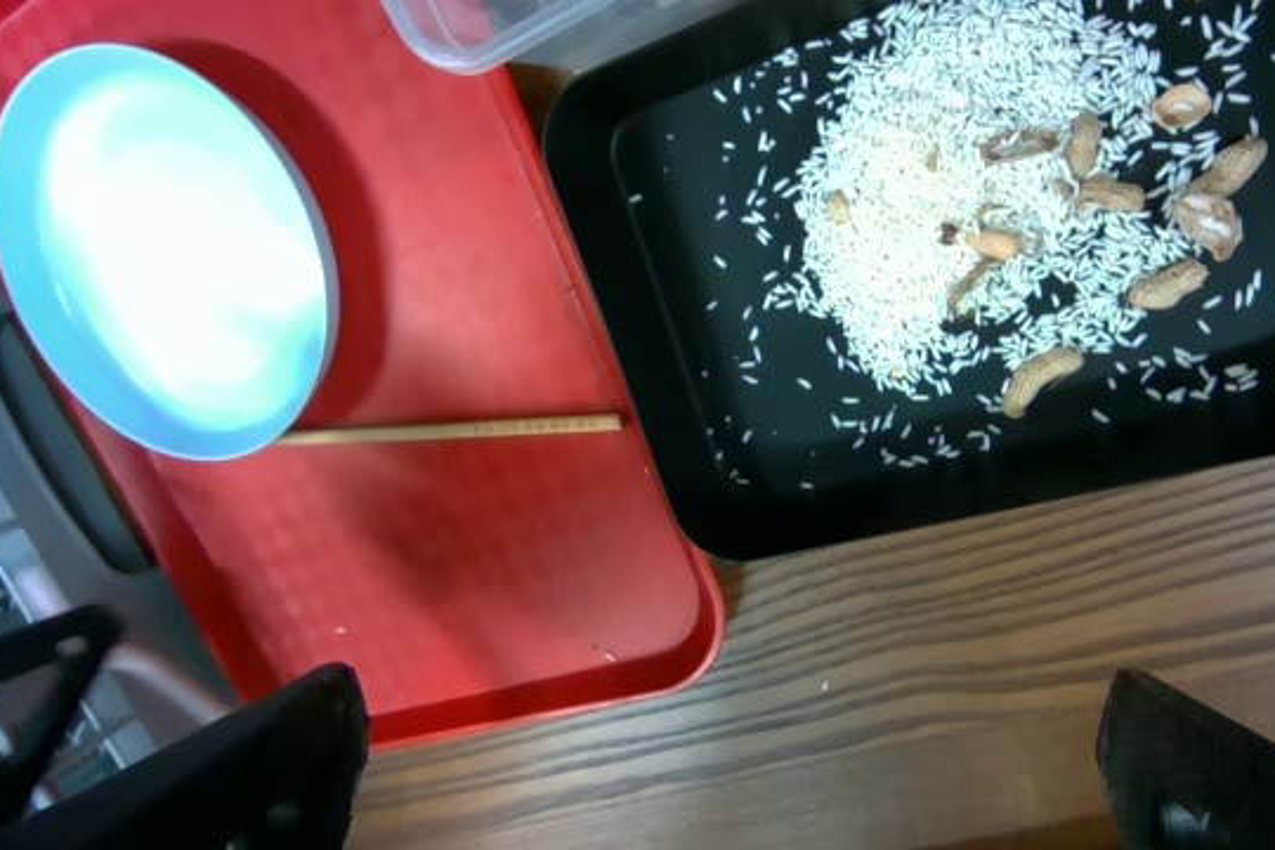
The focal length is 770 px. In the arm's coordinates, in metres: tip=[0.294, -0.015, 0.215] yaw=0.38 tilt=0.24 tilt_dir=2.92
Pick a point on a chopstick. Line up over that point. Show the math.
Chopstick: at (494, 428)
Going straight down, the gripper lands at: (848, 354)
Offset right in the picture ≈ -0.158 m
Offset up in the picture ≈ -0.041 m
Picture right, in the arm's axes = (cos(yaw), sin(yaw)) = (cos(0.38), sin(0.38)) = (0.929, 0.371)
Picture up, in the arm's axes = (-sin(yaw), cos(yaw)) = (-0.371, 0.929)
Move = offset right × picture right + offset up × picture up = -0.158 × (0.929, 0.371) + (-0.041) × (-0.371, 0.929) = (-0.132, -0.097) m
New position = tip + move = (0.294, -0.015) + (-0.132, -0.097) = (0.162, -0.112) m
Distance to move = √((-0.132)² + (-0.097)²) = 0.164 m
Lined up before the move (within 0.02 m)? 0.164 ≥ 0.02, so no
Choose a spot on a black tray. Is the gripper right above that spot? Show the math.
Black tray: at (641, 126)
Going straight down, the gripper lands at: (848, 354)
Offset right in the picture ≈ -0.083 m
Offset up in the picture ≈ 0.086 m
Picture right, in the arm's axes = (cos(yaw), sin(yaw)) = (cos(0.38), sin(0.38)) = (0.929, 0.371)
Picture up, in the arm's axes = (-sin(yaw), cos(yaw)) = (-0.371, 0.929)
Move = offset right × picture right + offset up × picture up = -0.083 × (0.929, 0.371) + 0.086 × (-0.371, 0.929) = (-0.109, 0.049) m
New position = tip + move = (0.294, -0.015) + (-0.109, 0.049) = (0.185, 0.034) m
Distance to move = √((-0.109)² + 0.049²) = 0.120 m
Lined up (within 0.02 m)? 0.120 ≥ 0.02, so no
